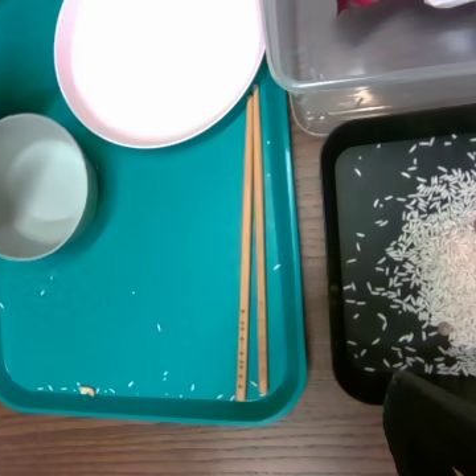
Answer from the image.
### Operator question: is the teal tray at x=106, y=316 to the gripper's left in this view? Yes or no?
yes

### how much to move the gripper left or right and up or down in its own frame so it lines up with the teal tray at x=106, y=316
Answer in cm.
To center the teal tray at x=106, y=316 on the tool axis, the gripper moves 6 cm left and 15 cm down.

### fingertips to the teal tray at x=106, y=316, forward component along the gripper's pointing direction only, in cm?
In the gripper's forward direction, the gap from the tips to the teal tray at x=106, y=316 measures 24 cm.

